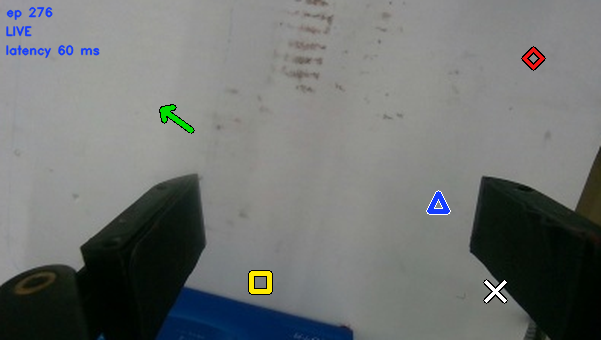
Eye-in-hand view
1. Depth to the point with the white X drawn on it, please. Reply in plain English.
The point with the white X drawn on it appears at a camera distance of 27.5 cm.
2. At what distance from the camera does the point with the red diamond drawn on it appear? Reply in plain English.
The point with the red diamond drawn on it appears at a camera distance of 24.5 cm.
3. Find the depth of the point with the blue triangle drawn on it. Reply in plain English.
Judging by eye, the point with the blue triangle drawn on it is 26.7 cm from the camera.
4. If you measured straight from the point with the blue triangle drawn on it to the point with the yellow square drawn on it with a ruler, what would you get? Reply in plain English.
The real-world distance between the point with the blue triangle drawn on it and the point with the yellow square drawn on it is approximately 16.7 cm.
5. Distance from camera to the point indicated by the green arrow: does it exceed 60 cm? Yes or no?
no
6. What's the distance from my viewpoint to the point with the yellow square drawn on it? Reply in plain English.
The point with the yellow square drawn on it lies at roughly 29.4 cm from the camera.
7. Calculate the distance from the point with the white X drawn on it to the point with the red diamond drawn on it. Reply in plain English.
Measured in 3D, the distance from the point with the white X drawn on it to the point with the red diamond drawn on it is 19.0 cm.
